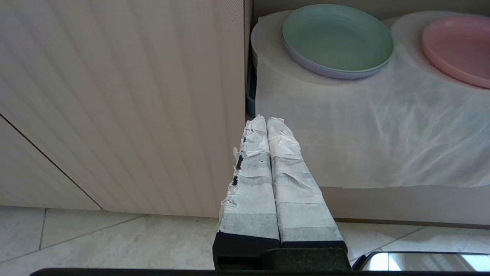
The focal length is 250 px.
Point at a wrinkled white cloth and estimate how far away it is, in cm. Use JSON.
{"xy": [390, 128], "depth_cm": 39.9}
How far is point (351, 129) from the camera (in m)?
0.40
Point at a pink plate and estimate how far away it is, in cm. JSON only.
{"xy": [456, 35], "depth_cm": 47.9}
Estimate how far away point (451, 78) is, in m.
0.40
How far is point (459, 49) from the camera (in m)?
0.46
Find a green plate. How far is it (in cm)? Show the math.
Position in the image: (334, 35)
Edges: (282, 28), (393, 47)
Size in the image = √((393 − 282)² + (47 − 28)²) = 113 px
Physical size ≈ 19.3 cm
Depth = focal length × physical size ÷ size in the image = 250 × 19.3 ÷ 113 = 42.7 cm
